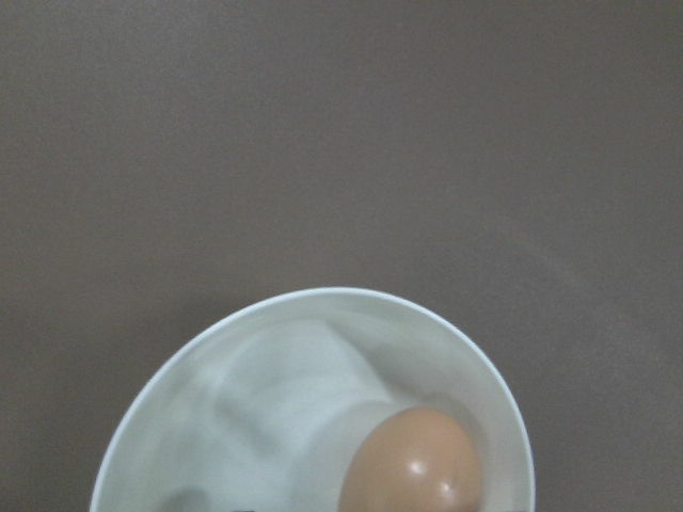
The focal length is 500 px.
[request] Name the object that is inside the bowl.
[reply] A brown egg
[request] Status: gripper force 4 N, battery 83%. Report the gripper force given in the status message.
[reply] 4 N
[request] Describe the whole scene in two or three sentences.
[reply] A round white bowl rests on a plain grey-brown surface, with its lower part cut off by the bottom edge of the photo. Inside it, towards the right, is a smooth brown egg with small bright reflections. The rest of the surface in view is empty.
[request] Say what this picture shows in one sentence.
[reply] A brown egg sits in a white bowl on a plain grey-brown surface.
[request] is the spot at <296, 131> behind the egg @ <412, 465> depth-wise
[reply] yes
